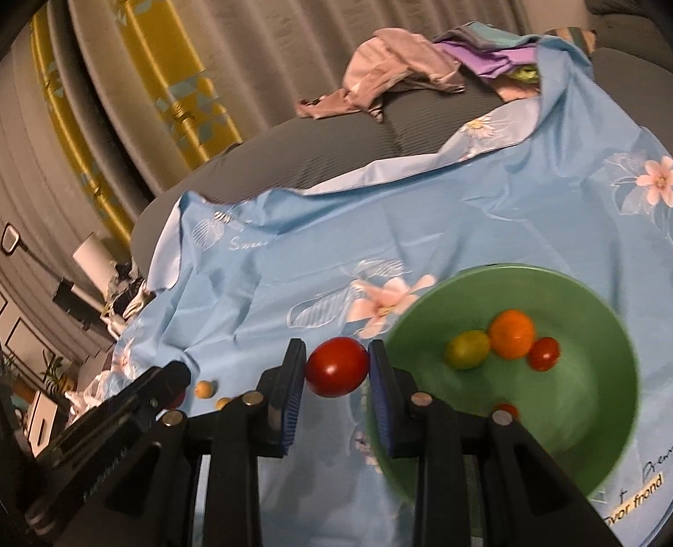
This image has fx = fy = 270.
[request] Point to an orange fruit. It may not be in the frame, in which case answer absent.
[reply] [512, 334]
[request] Is the spot at [260, 477] nearer to the point the photo was taken from than the blue flowered cloth at [294, 273]? Write 1 for yes and 0 for no. It may not be in the frame, in which case answer absent.
[reply] 1
[request] Measure the straight-line distance from the yellow-green fruit at [467, 349] to the spot at [326, 438]. Report lengths in metres. Tell me briefly. It may not be in the frame, in which case answer absent.
[reply] Roughly 0.155 m in a straight line.
